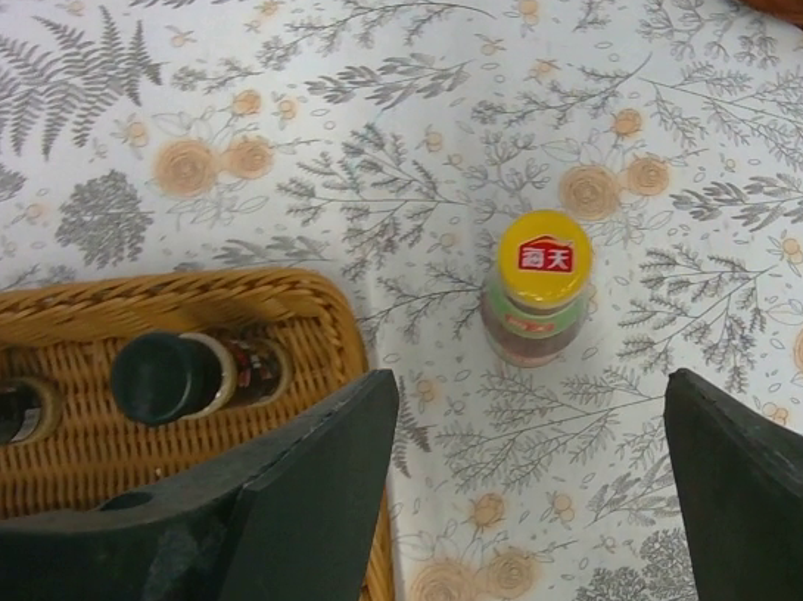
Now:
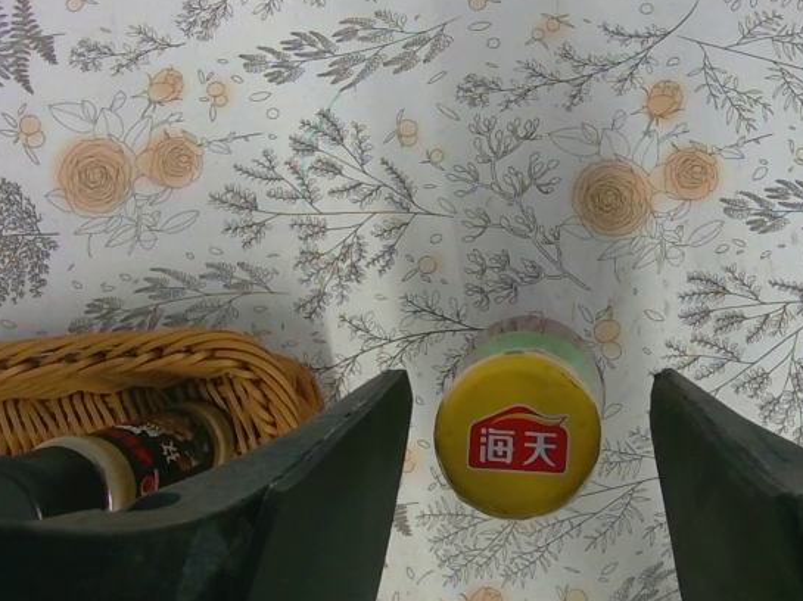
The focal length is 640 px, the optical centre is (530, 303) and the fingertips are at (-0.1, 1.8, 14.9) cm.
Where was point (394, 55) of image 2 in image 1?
[424, 85]
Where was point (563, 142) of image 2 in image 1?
[552, 151]
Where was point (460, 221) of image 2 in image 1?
[473, 208]
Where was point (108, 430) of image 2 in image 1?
[215, 338]
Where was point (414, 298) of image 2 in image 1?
[437, 265]
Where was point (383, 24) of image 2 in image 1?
[417, 62]
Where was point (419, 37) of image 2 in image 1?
[443, 73]
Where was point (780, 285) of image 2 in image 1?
[716, 259]
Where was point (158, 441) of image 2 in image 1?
[248, 352]
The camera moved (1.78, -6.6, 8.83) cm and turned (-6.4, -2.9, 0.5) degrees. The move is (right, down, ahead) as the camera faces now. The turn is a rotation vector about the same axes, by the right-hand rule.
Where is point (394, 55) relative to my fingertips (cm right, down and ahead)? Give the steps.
Same point in image 1: (424, 85)
Lens distortion: small
With the camera's turn undone = (424, 85) rotated by (6.4, 2.9, -0.5) degrees = (451, 5)
Shift in x = 451 − 394 = 57 px
Pixels from centre = 451 − 530 = -79 px
Depth = (focal length × move right − pixels from centre × move ahead) ÷ shift = (640 × 1.78 − (-79) × 8.83) ÷ 57 = (1139.2 − (-697.57)) ÷ 57 = 1836.77 ÷ 57 = 32.2 cm
Right of the camera = (x − centre x) × depth ÷ focal length = (394 − 530) × 32.2 ÷ 640 = -6.8 cm
Down from the camera = (y − centre y) × depth ÷ focal length = (55 − 303) × 32.2 ÷ 640 = -12.5 cm
From the fingertips = (right, down, depth) − fingertips = (-6.8, -12.5, 32.2) − (-0.1, 1.8, 14.9) = (-6.7, -14.3, 17.3) cm
Is that point where the fingertips would close? no
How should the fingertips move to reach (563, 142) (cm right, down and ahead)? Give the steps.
Same point in image 1: (552, 151)
Lens distortion: small
With the camera's turn undone = (552, 151) rotated by (6.4, 2.9, -0.5) degrees = (584, 72)
Shift in y = 72 − 142 = -70 px
Pixels from centre = 72 − 303 = -231 px
Depth = (focal length × move down − pixels from centre × move ahead) ÷ shift = (640 × (-6.6) − (-231) × 8.83) ÷ (-70) = (-4224 − (-2039.73)) ÷ (-70) = -2184.27 ÷ (-70) = 31.2 cm
Right of the camera = (x − centre x) × depth ÷ focal length = (563 − 530) × 31.2 ÷ 640 = 1.6 cm
Down from the camera = (y − centre y) × depth ÷ focal length = (142 − 303) × 31.2 ÷ 640 = -7.8 cm
From the fingertips = (right, down, depth) − fingertips = (1.6, -7.8, 31.2) − (-0.1, 1.8, 14.9) = (1.7, -9.6, 16.3) cm
Is that point where the fingertips would close? no
